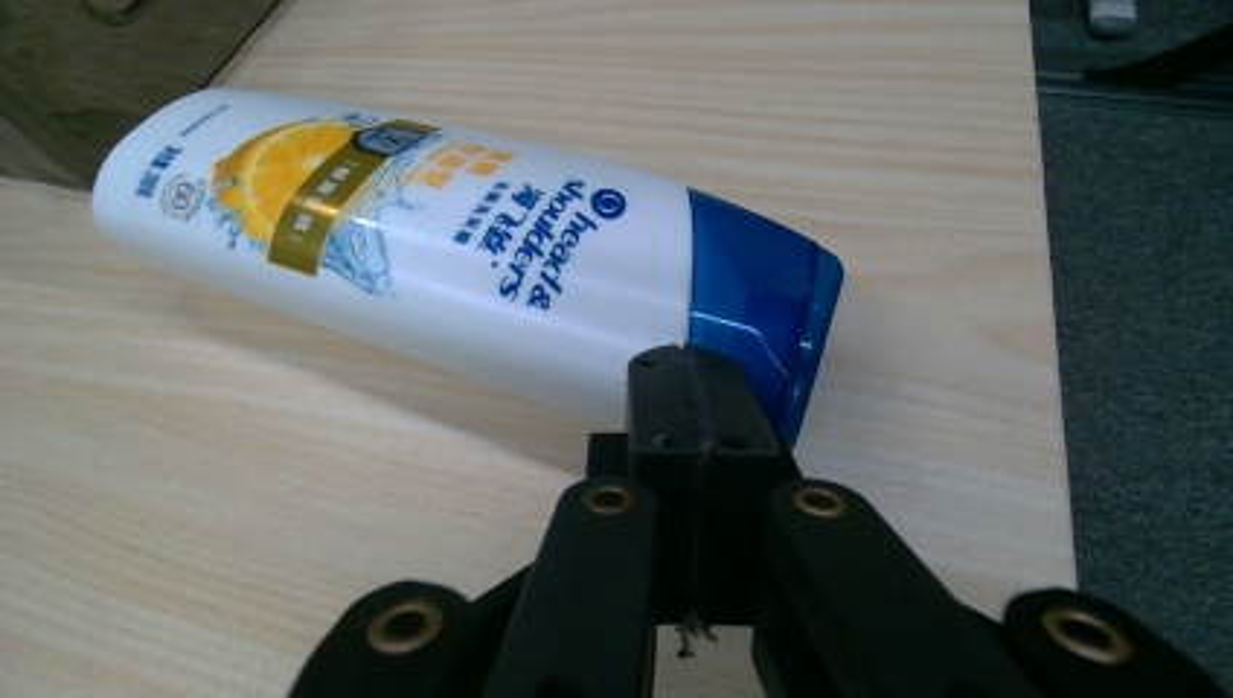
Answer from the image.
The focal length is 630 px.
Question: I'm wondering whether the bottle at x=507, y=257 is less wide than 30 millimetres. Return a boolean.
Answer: False

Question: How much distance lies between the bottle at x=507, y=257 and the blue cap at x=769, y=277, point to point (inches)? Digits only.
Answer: 1.9

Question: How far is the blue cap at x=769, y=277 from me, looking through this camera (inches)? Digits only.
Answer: 4.6

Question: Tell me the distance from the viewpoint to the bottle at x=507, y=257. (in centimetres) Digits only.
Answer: 12.2

